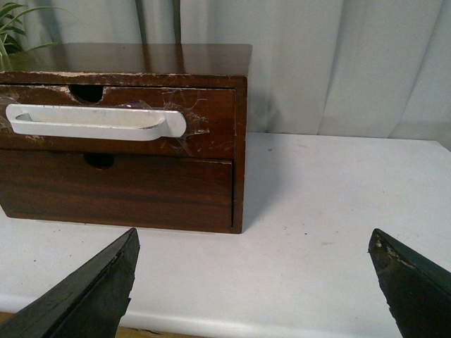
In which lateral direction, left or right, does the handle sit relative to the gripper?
left
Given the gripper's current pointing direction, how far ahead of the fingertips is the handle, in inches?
8.3 in
